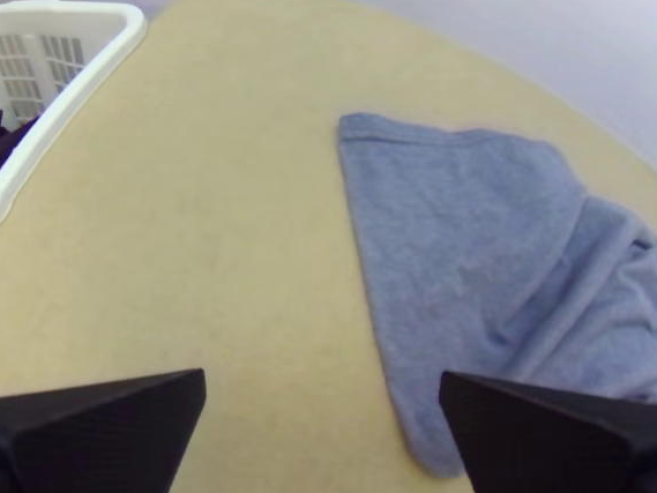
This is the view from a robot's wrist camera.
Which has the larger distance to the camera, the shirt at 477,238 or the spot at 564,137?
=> The spot at 564,137.
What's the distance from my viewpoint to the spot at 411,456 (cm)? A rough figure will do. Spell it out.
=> Twenty centimetres.
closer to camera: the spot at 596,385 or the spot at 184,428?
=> The spot at 184,428.
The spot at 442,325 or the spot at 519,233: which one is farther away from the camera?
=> The spot at 519,233.
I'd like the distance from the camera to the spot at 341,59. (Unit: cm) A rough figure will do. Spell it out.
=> Thirty-three centimetres.
